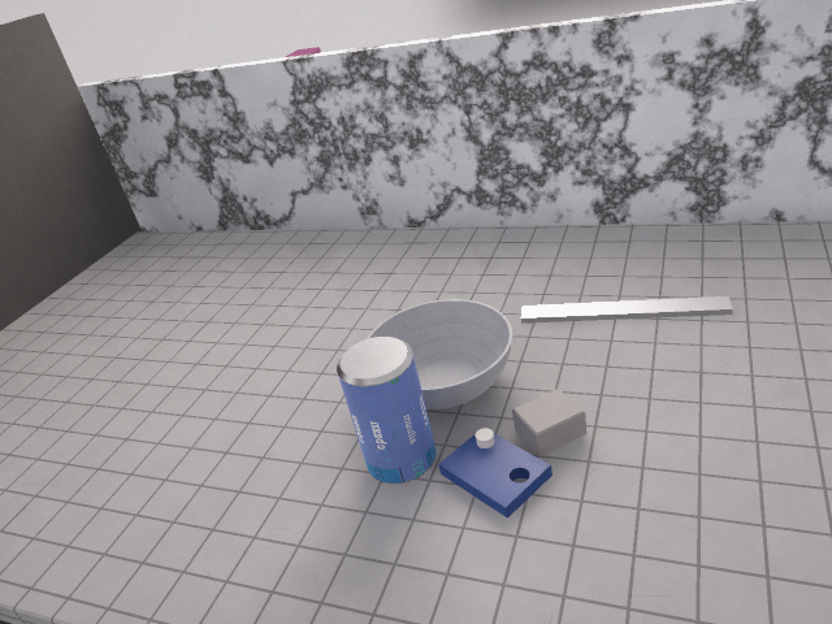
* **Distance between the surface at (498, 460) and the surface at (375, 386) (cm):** 14
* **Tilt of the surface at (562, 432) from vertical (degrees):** 1
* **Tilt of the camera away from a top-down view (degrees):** 58
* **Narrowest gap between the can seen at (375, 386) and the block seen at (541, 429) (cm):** 8
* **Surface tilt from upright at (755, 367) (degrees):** 90
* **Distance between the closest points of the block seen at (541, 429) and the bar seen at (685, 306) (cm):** 15
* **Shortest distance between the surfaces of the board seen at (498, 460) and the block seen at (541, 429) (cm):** 1
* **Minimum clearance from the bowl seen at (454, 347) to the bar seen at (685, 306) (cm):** 7
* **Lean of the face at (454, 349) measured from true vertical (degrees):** 52
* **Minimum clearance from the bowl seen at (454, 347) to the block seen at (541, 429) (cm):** 4
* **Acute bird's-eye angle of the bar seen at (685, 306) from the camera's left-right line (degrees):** 12
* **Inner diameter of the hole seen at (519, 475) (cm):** 2
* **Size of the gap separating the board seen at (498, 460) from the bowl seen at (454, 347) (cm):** 3
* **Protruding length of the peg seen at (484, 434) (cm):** 1
